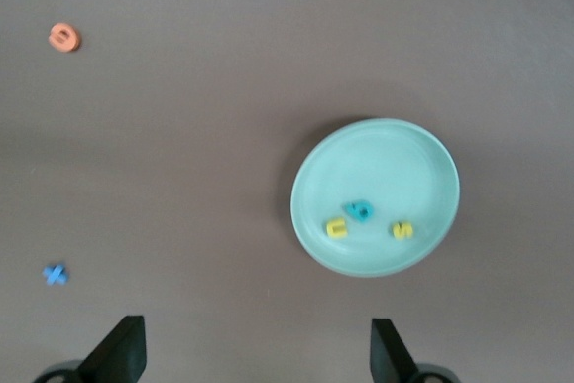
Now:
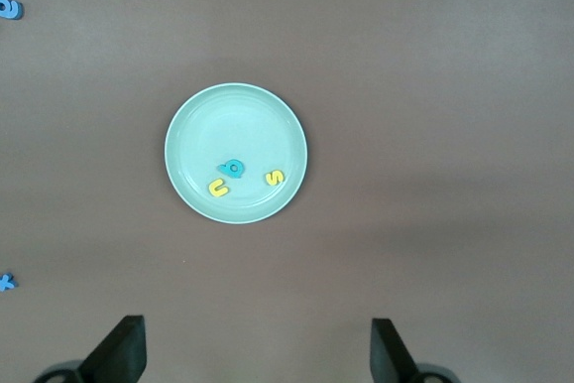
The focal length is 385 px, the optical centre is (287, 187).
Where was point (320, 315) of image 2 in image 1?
hidden
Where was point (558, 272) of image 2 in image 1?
out of view
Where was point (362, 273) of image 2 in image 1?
[451, 340]
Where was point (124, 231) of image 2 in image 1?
[210, 248]
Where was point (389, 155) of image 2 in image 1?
[530, 232]
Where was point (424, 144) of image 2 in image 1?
[571, 229]
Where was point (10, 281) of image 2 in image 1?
[62, 274]
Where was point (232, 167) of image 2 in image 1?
[361, 209]
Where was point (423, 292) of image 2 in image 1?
[504, 368]
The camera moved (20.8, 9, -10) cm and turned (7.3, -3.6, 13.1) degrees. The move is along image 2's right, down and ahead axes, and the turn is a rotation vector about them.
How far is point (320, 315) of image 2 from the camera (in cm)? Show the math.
In image 1: hidden, so can't triangulate
Depth by eye ≈ 63.0 cm
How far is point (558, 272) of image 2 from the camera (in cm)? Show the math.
In image 1: out of view, so can't triangulate
Depth by eye ≈ 62.6 cm
